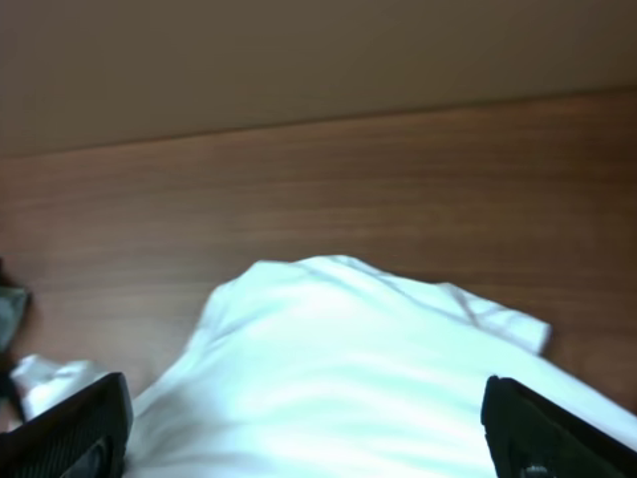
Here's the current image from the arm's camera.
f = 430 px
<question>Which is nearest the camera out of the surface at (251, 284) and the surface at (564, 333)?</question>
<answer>the surface at (564, 333)</answer>
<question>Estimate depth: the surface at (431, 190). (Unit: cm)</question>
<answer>about 49.8 cm</answer>
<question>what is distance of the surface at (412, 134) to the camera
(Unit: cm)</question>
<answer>about 53.9 cm</answer>
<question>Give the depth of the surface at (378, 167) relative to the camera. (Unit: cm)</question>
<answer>about 53.1 cm</answer>
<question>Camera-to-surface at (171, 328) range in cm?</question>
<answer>about 50.1 cm</answer>
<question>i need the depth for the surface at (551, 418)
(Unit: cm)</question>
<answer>about 7.2 cm</answer>
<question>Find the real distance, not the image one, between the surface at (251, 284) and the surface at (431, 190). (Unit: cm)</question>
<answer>about 23.6 cm</answer>
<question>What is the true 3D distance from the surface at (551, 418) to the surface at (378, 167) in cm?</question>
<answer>about 47.5 cm</answer>
